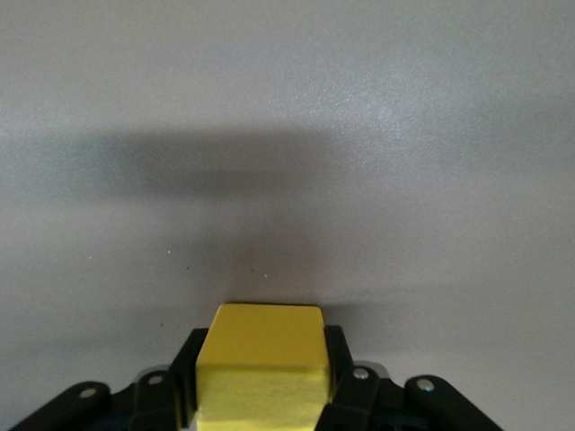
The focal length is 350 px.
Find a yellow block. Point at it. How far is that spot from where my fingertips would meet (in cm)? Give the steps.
Where the fingertips would meet: at (266, 343), depth: about 16.4 cm
Yellow block: at (262, 364), depth: about 12.3 cm
Ahead = object depth - fingertip depth = 12.3 - 16.4 = -4.1 cm
Right of the fingertips: about 0.1 cm
Down from the fingertips: about -0.7 cm
Distance = sqrt(ahead^2 + right^2 + down^2) = sqrt((-4.1)^2 + 0.1^2 + (-0.7)^2) = 4.2 cm
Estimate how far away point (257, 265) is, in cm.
16.5
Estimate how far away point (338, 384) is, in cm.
11.1
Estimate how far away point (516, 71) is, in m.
0.146
